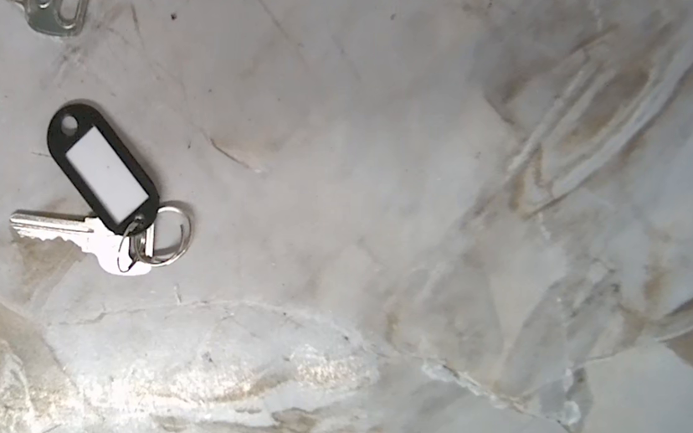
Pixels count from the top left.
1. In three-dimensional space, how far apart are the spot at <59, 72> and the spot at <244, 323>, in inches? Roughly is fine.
4 inches
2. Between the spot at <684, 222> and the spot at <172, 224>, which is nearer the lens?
The spot at <172, 224>
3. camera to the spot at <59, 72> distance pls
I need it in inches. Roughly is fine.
7 inches
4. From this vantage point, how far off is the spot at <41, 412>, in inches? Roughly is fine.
8 inches
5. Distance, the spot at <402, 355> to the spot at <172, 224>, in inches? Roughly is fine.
4 inches
